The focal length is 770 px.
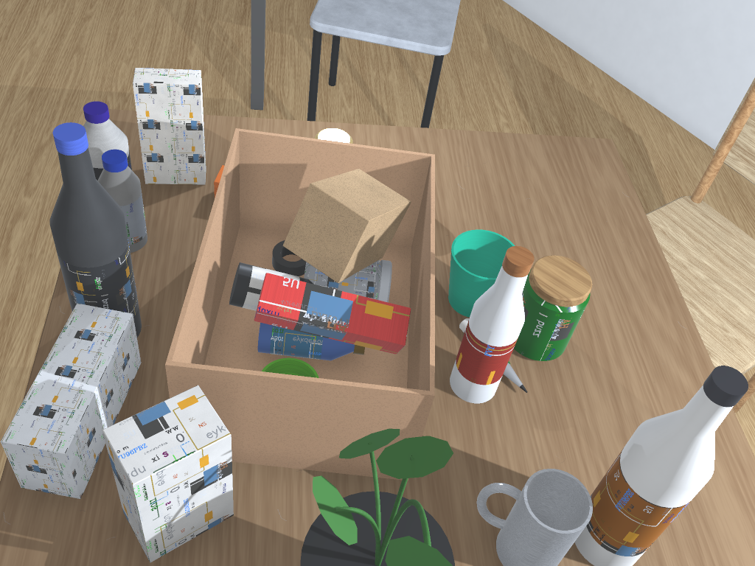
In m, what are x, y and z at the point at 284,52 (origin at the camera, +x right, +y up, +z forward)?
(-0.365, 0.908, 3.040)

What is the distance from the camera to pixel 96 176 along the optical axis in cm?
101.7

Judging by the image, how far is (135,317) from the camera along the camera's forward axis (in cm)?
93.5

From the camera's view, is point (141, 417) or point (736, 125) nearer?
point (141, 417)

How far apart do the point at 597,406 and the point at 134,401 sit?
1.860 feet

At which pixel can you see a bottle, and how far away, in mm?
(492, 331), 855 mm

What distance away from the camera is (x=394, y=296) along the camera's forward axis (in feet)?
3.463

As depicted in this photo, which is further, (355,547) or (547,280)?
(547,280)

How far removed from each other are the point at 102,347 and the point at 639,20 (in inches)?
109.37

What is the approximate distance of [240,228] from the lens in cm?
110.9

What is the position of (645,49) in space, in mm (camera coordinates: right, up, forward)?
(1056, 923, 3039)

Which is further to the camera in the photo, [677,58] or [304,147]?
[677,58]

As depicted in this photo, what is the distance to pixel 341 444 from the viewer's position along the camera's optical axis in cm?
82.3

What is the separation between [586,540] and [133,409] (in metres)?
0.526

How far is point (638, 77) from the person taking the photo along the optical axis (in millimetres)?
3116

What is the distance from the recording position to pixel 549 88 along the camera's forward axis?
3105 mm

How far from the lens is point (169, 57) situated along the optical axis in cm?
291.8

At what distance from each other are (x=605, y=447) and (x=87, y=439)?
1.949ft
